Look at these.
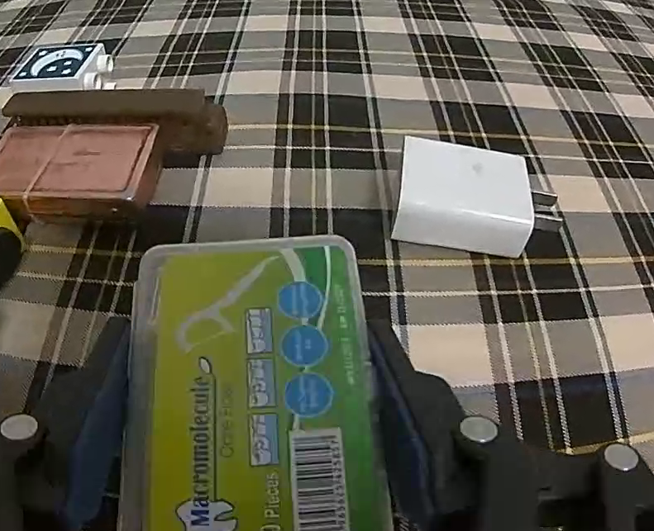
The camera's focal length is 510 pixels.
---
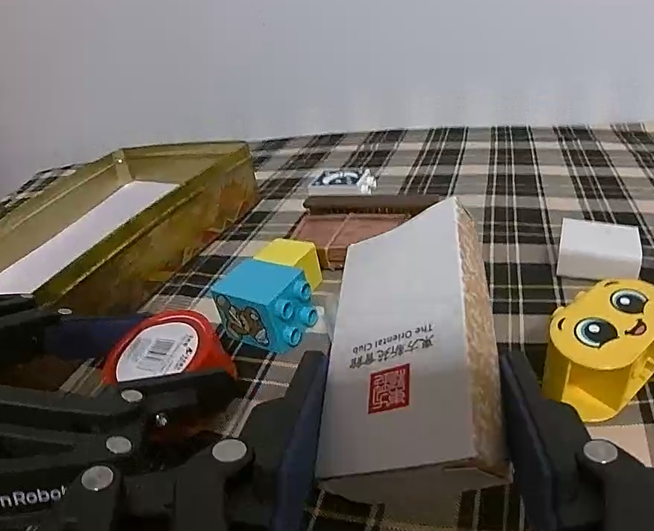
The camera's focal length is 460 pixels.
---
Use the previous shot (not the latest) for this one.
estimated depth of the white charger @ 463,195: 0.158 meters.
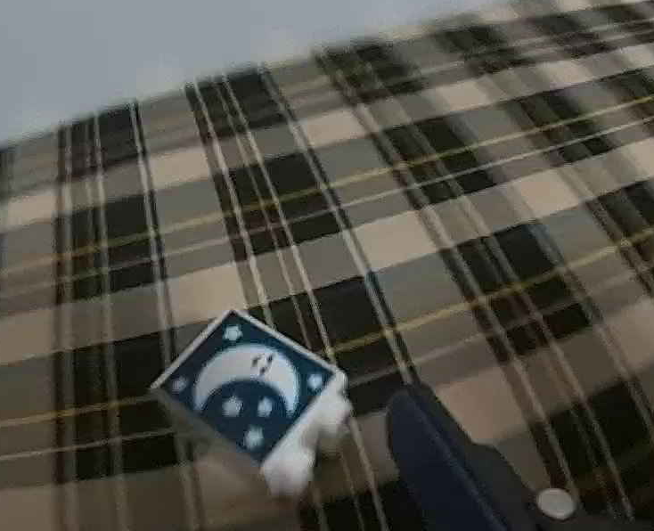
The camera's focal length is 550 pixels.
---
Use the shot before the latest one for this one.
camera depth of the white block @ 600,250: 0.208 meters.
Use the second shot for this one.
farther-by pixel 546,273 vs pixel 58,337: 0.061 meters.
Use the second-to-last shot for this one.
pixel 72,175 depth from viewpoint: 0.417 meters.
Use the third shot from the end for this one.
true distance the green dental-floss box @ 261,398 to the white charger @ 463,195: 0.097 meters.
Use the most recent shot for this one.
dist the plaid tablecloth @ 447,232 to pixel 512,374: 0.059 meters.
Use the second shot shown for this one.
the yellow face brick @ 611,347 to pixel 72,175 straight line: 0.472 meters.
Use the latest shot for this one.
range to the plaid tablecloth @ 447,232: 0.199 meters.
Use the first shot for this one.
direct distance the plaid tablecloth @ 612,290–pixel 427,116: 0.110 meters.
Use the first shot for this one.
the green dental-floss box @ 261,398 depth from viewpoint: 0.094 meters.
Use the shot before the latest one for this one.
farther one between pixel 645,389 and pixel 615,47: Pixel 615,47.
